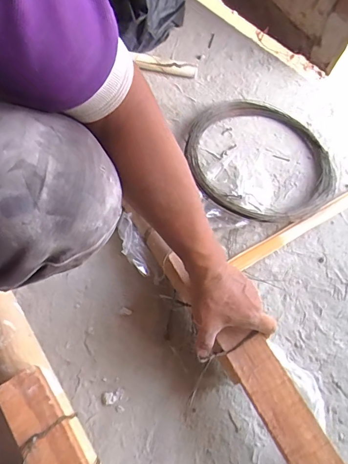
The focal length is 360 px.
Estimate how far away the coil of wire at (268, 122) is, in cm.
69.9
